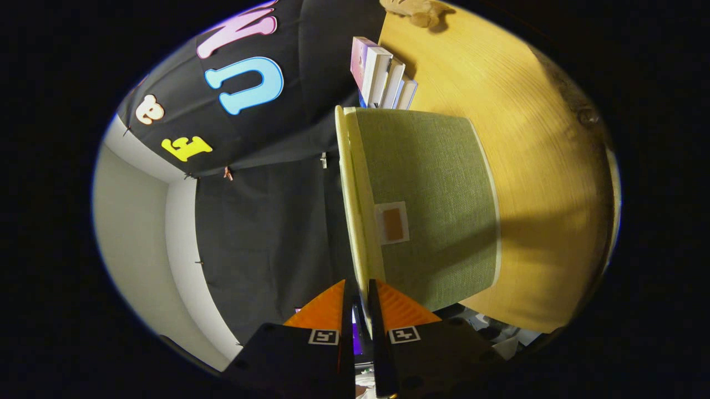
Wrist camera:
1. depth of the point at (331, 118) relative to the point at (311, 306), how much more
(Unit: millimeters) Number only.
757
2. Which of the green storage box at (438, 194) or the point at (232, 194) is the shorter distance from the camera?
green storage box at (438, 194)
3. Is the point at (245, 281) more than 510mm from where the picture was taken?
yes
